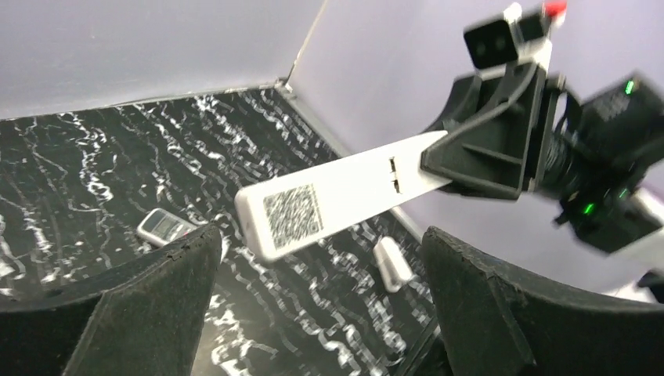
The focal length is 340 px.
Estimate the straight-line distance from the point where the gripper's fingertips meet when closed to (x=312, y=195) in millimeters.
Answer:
26

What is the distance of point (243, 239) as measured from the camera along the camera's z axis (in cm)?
59.5

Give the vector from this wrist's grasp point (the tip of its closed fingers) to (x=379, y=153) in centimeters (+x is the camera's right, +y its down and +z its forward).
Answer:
(3.3, -3.9, 4.4)

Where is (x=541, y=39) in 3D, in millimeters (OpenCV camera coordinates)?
(171, -120, 265)

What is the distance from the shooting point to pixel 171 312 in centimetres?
10.4

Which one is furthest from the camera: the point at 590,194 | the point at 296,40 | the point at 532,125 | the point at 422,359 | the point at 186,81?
the point at 296,40

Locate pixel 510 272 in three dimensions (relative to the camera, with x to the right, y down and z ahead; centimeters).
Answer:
(5.1, 2.2, 9.3)

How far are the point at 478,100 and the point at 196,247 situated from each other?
0.820 ft

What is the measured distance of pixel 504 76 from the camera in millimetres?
249

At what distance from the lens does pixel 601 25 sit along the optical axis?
1.810 ft

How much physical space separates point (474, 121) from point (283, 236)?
0.149m

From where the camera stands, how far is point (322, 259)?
0.651m

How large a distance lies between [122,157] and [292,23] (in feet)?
1.751

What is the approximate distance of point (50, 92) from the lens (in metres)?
0.571

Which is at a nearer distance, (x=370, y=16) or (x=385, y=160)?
(x=385, y=160)

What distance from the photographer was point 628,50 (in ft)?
1.782

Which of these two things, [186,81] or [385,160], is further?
[186,81]

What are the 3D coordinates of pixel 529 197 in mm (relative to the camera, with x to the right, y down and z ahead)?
(431, 14, 710)

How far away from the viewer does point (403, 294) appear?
2.266ft

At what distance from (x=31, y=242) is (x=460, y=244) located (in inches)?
21.39

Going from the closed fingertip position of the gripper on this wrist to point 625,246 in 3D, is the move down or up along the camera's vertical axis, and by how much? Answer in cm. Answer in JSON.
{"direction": "down", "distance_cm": 3.4}

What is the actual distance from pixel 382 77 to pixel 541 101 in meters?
0.629

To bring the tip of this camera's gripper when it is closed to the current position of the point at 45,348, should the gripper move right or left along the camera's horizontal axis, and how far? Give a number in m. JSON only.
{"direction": "left", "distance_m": 0.046}

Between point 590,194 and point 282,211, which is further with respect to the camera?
point 590,194

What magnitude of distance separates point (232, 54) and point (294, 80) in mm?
255

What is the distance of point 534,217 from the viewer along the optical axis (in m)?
0.717

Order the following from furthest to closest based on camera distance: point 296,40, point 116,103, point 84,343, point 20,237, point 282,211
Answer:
1. point 296,40
2. point 116,103
3. point 20,237
4. point 282,211
5. point 84,343
